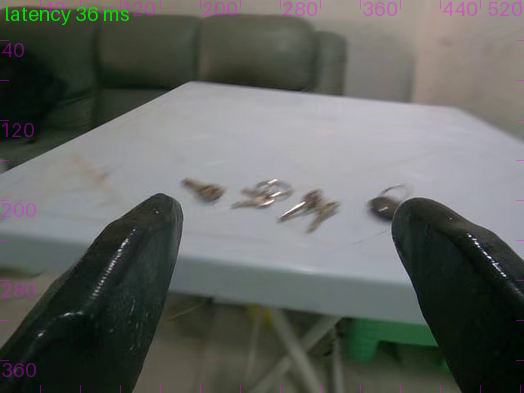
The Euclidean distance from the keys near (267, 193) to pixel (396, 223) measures 0.27 metres.
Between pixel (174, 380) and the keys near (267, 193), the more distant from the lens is pixel (174, 380).
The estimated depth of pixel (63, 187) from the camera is 0.35 metres.
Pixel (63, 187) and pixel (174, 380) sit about 0.73 metres from each other.
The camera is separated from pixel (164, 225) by 0.08 metres.
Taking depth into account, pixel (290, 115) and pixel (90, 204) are 0.56 metres apart.
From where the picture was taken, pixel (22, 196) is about 0.33 metres away.
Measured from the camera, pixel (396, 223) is 0.10 metres away.
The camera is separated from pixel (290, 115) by 0.79 metres.
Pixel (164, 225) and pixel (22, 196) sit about 0.32 metres from each other.
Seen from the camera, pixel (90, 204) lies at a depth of 0.33 metres.
